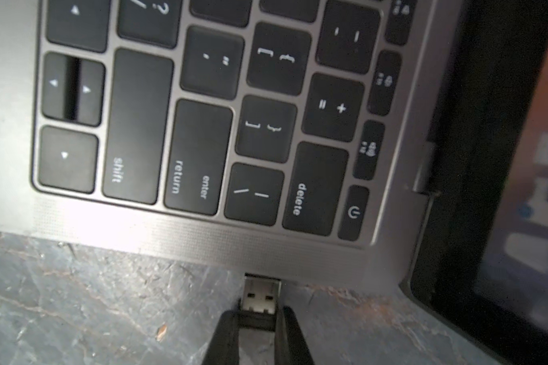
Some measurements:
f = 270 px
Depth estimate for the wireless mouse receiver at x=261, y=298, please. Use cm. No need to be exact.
10 cm
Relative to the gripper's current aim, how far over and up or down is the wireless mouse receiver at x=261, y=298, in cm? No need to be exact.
right: 0 cm, up: 1 cm
